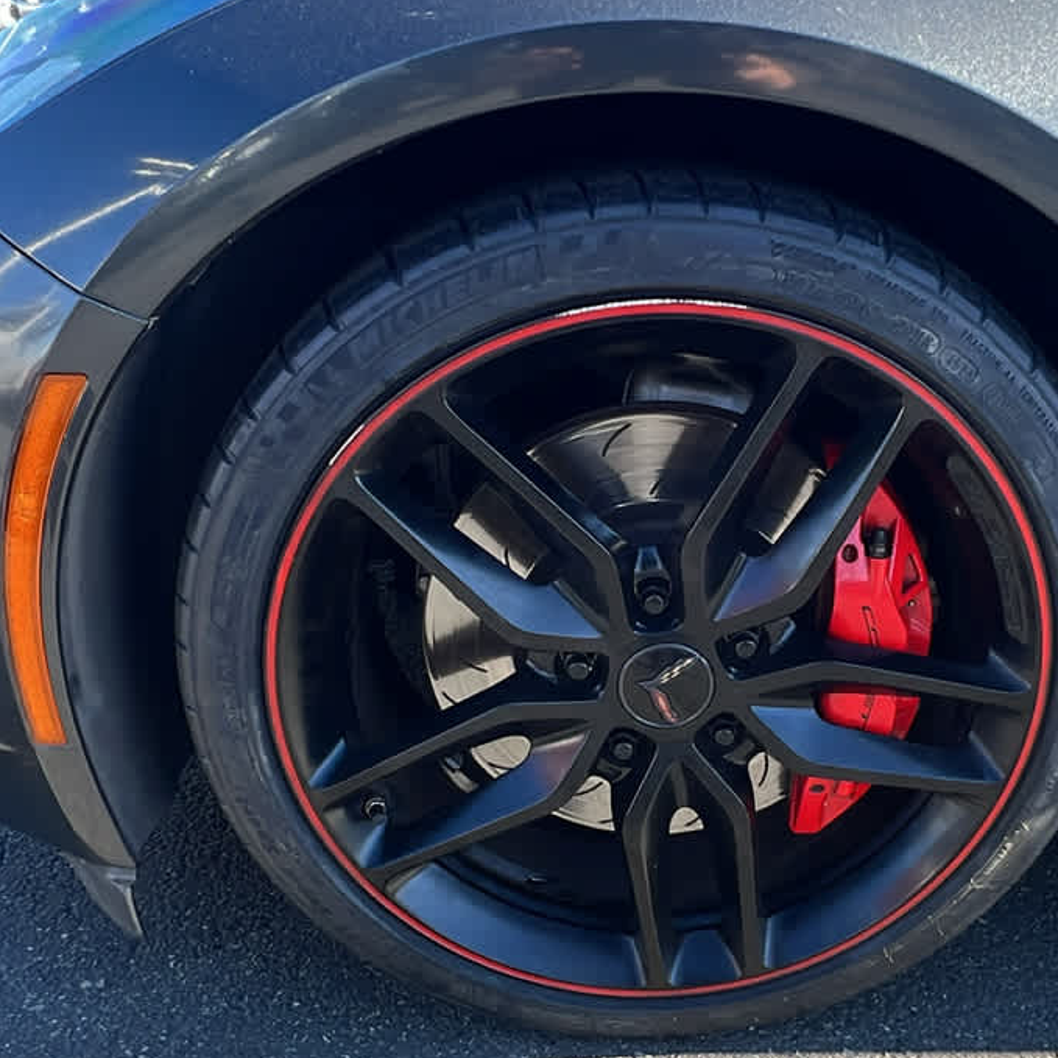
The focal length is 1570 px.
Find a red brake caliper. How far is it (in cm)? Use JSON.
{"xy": [870, 620], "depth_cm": 116.4}
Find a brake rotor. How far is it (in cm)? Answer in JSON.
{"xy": [642, 510], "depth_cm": 112.3}
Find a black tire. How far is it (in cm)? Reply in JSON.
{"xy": [613, 268], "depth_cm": 98.2}
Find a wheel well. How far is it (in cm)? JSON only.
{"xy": [630, 136], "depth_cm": 107.5}
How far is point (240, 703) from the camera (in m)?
1.05
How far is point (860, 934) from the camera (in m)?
1.16
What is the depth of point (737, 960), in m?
1.16
